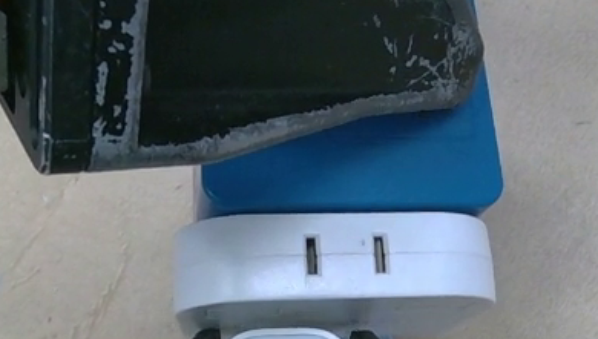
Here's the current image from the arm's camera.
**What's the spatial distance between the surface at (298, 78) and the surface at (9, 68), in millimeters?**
The 3D distance between the surface at (298, 78) and the surface at (9, 68) comes to 42 mm.

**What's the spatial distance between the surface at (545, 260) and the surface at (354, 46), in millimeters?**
The 3D distance between the surface at (545, 260) and the surface at (354, 46) comes to 116 mm.

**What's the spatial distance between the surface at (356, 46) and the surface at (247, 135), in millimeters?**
The 3D distance between the surface at (356, 46) and the surface at (247, 135) comes to 25 mm.

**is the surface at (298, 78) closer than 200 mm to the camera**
Yep.

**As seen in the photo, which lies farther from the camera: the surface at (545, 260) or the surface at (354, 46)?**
From the camera's viewpoint, the farther of the surface at (545, 260) and the surface at (354, 46) is the surface at (545, 260).

